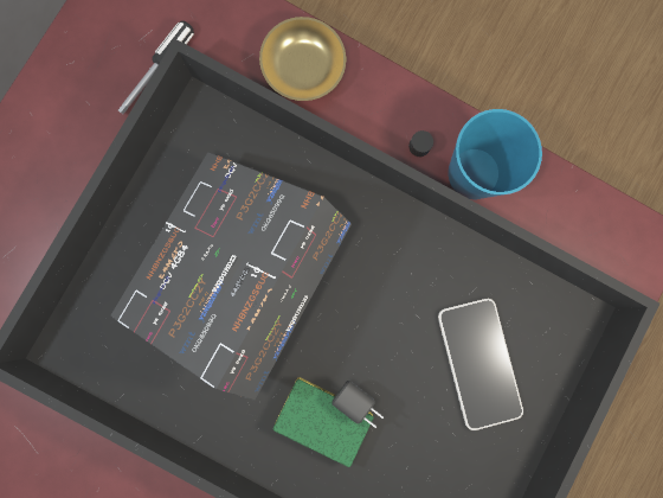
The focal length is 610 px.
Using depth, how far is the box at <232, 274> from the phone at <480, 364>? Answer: Around 311 mm, point to point.
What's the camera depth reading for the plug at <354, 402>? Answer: 656 mm, roughly.
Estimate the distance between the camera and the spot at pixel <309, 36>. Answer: Close to 743 mm.
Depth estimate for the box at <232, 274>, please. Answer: It's about 594 mm away.
